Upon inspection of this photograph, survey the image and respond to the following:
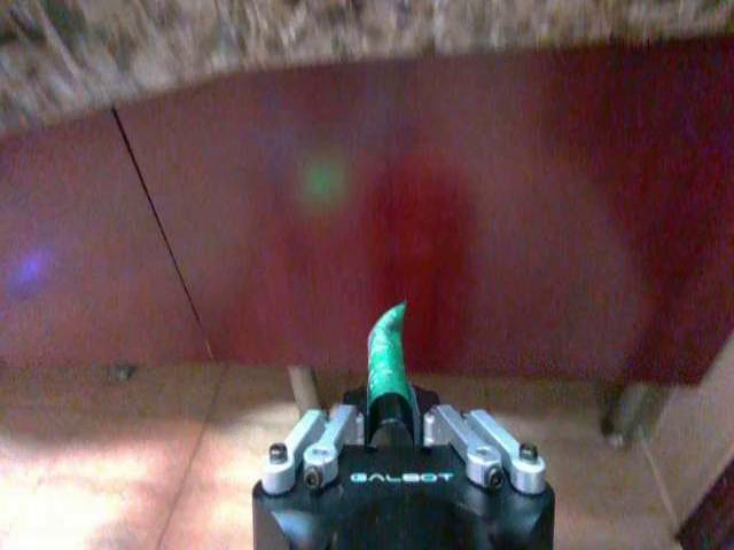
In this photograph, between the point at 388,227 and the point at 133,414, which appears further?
the point at 133,414

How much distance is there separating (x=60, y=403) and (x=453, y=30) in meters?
0.964

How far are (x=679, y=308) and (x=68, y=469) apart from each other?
1.021 metres

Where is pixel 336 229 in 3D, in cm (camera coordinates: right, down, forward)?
(-4.1, -5.0, 46.1)

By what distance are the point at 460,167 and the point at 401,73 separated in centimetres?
9.9

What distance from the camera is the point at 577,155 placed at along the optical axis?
1.282ft

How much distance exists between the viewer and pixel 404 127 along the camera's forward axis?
394 millimetres

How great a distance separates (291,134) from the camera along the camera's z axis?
0.408m

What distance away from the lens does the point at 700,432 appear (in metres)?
0.558

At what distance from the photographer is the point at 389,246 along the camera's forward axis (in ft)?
1.529

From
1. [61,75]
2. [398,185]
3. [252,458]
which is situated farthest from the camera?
[252,458]

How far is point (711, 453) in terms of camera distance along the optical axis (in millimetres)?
542

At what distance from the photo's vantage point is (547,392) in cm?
74.8

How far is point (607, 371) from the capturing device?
536 millimetres

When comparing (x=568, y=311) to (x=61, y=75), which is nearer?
(x=61, y=75)

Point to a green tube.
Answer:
(388, 358)

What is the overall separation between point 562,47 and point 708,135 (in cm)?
16.9

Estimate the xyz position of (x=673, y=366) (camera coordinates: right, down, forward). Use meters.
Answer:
(0.428, 0.087, 0.521)
